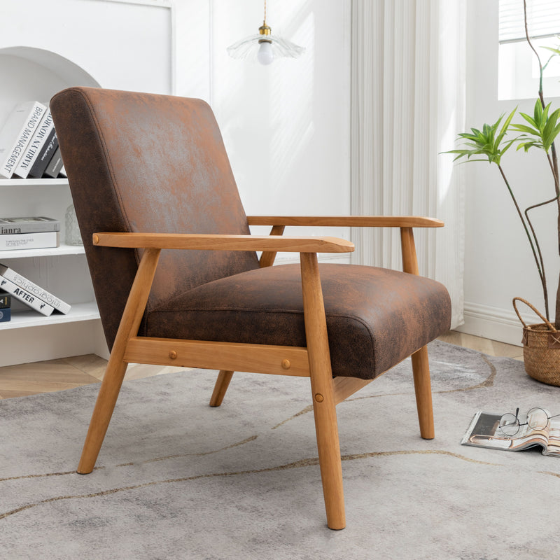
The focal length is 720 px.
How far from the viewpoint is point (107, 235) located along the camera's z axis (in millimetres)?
1588

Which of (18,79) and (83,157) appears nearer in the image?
(83,157)

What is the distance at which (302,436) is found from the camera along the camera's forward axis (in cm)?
192

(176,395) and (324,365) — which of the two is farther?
(176,395)

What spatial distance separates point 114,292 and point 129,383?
85 centimetres

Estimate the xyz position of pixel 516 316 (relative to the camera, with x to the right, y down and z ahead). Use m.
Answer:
(0.99, 0.15, 3.01)

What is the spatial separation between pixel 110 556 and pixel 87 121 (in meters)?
0.93

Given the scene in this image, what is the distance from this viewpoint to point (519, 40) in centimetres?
295

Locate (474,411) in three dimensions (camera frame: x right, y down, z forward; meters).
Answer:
(0.57, 0.39, 2.12)

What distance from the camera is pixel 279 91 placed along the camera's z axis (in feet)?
10.5

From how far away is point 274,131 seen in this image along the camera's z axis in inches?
126

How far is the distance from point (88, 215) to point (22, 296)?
104 cm

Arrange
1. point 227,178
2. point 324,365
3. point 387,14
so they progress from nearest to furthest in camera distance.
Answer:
point 324,365
point 227,178
point 387,14

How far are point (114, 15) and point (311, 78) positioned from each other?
39.4 inches

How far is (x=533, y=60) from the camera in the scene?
294 cm

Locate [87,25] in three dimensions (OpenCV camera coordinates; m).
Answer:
(-0.70, -0.92, 2.59)

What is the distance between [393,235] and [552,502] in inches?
75.5

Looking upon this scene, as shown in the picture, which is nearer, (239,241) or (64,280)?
(239,241)

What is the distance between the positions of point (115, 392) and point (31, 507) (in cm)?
29

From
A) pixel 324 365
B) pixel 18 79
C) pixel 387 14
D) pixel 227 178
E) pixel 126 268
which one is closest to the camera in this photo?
pixel 324 365

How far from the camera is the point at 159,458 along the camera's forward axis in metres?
1.77

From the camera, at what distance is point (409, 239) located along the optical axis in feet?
6.15

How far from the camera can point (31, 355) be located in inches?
109
